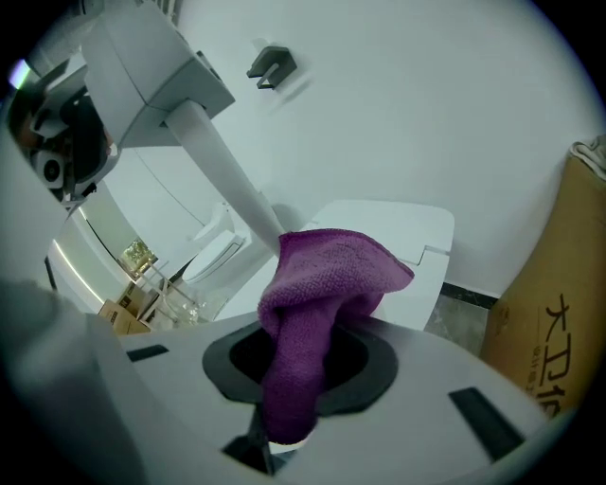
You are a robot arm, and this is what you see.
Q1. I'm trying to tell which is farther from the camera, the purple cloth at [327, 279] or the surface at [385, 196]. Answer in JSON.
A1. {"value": "surface at [385, 196]"}

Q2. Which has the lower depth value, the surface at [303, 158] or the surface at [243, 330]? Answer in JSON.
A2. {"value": "surface at [243, 330]"}

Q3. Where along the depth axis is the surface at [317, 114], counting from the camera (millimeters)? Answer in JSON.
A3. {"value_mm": 401}

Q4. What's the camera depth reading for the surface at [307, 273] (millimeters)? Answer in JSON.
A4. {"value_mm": 75}

